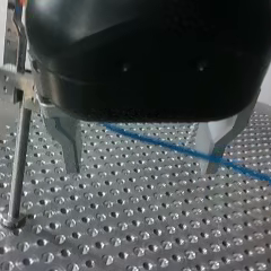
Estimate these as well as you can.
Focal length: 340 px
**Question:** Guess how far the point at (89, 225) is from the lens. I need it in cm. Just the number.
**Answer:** 28

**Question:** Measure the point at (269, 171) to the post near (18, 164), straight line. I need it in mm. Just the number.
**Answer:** 336

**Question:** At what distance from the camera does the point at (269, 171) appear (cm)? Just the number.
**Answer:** 45

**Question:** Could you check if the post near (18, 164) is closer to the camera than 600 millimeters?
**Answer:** Yes

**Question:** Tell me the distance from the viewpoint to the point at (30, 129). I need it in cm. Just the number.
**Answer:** 39

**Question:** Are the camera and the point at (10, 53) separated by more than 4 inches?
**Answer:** Yes

